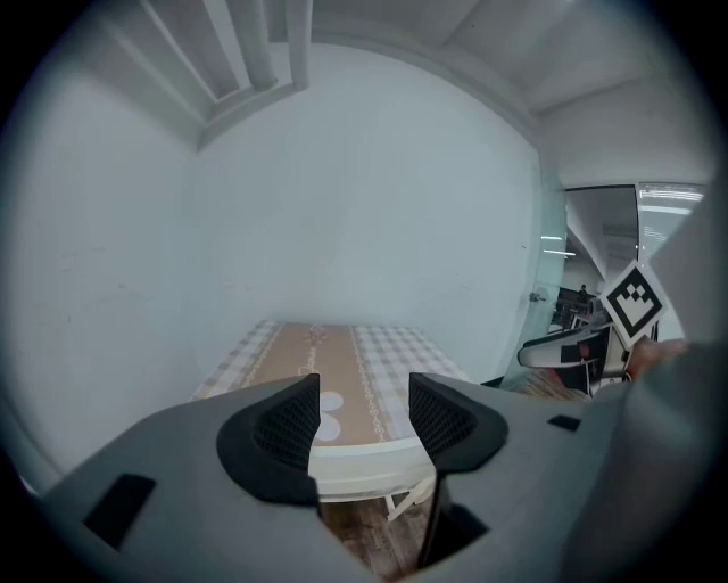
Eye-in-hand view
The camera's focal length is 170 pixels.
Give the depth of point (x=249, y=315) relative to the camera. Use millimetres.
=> roughly 764 millimetres
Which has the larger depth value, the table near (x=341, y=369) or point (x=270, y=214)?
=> point (x=270, y=214)
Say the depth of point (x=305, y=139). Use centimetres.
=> roughly 64.1 centimetres
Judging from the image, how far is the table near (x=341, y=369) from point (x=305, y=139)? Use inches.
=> roughly 39.5 inches
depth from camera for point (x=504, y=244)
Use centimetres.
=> roughly 106.3 centimetres
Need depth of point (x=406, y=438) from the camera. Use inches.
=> roughly 11.0 inches
